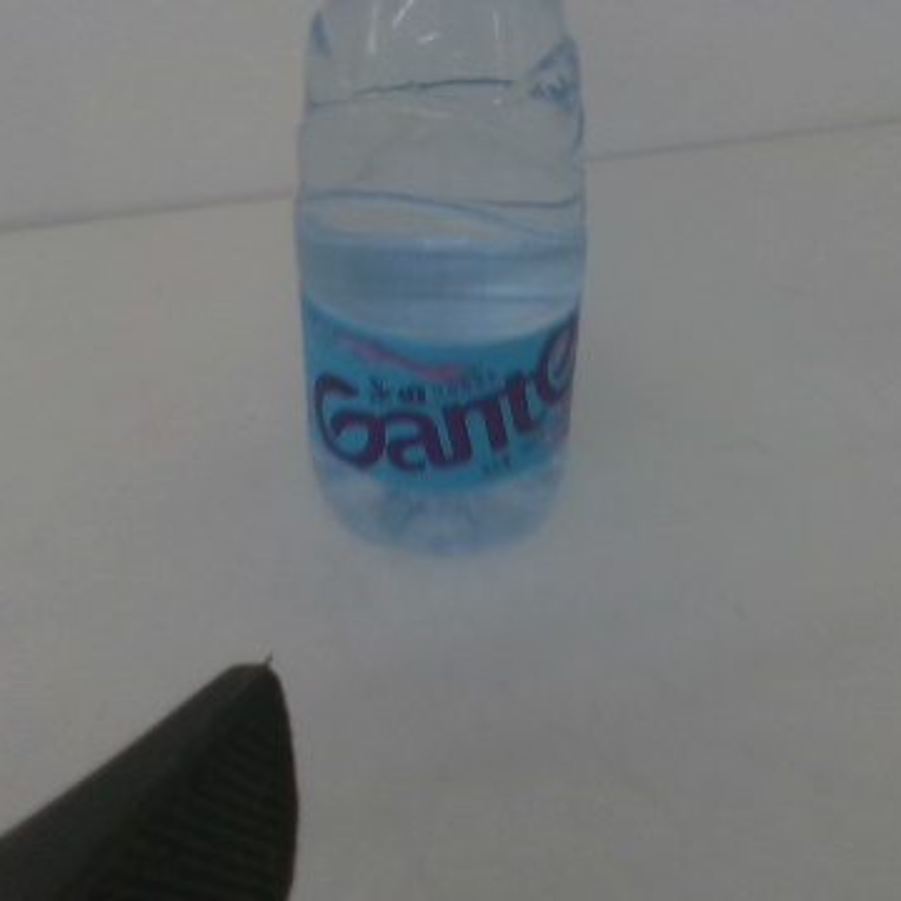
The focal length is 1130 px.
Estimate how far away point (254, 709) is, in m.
0.108
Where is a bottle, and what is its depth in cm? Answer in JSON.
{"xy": [439, 351], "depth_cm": 23.9}
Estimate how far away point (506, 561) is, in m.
0.279
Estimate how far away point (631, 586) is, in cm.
27.5
